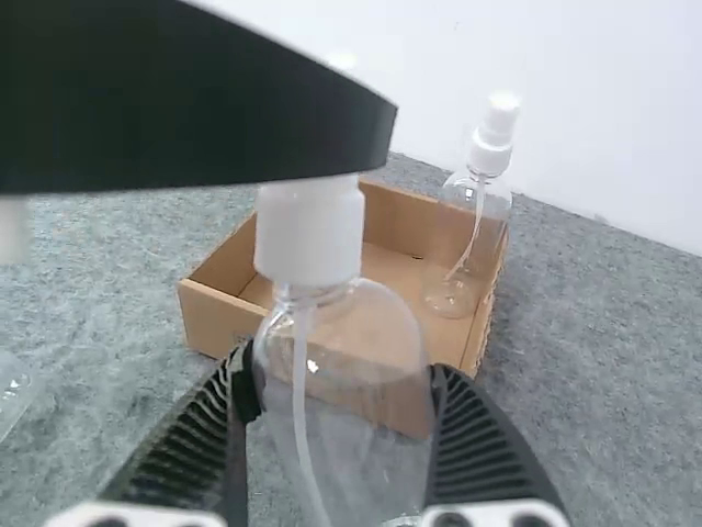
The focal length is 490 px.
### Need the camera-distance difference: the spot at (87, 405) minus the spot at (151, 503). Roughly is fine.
Around 7 inches

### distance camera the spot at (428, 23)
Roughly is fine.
Around 17 inches

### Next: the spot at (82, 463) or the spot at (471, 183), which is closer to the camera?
The spot at (82, 463)

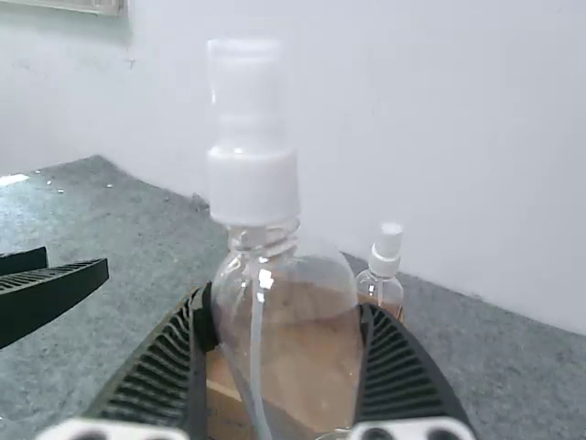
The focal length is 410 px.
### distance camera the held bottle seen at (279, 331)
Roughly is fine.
Around 4 inches

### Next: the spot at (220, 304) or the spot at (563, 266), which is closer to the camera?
The spot at (220, 304)

